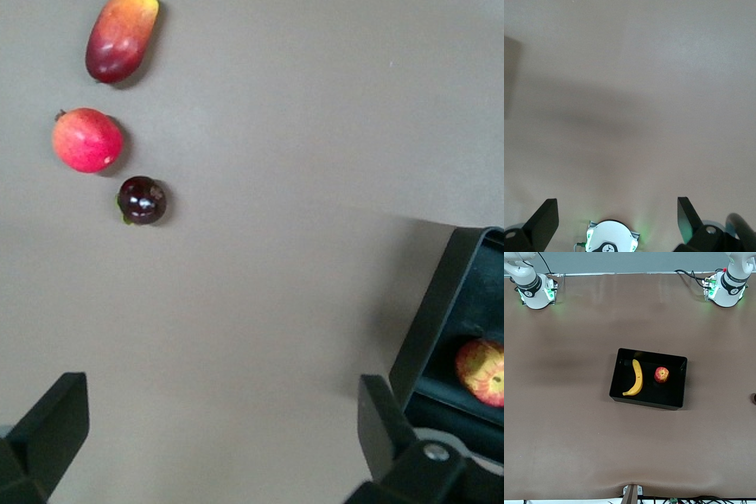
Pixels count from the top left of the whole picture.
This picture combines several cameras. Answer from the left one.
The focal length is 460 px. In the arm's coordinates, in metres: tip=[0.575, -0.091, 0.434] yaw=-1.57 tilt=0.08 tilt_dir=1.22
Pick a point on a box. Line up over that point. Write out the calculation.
Box: at (450, 301)
Spot straight below the gripper: (269, 251)
Error right in the picture ≈ 0.198 m
Error up in the picture ≈ -0.045 m
Picture right, in the arm's axes = (cos(yaw), sin(yaw)) = (cos(-1.57), sin(-1.57)) = (0.001, -1.000)
Picture up, in the arm's axes = (-sin(yaw), cos(yaw)) = (1.000, 0.001)
Move = error right * picture right + error up * picture up = 0.198 * (0.001, -1.000) + (-0.045) * (1.000, 0.001) = (-0.045, -0.198) m
New position = tip + move = (0.575, -0.091) + (-0.045, -0.198) = (0.530, -0.289) m
Distance to move = sqrt((-0.045)^2 + (-0.198)^2) = 0.203 m
Lined up to begin with (within 0.02 m)? 0.203 >= 0.02, so no
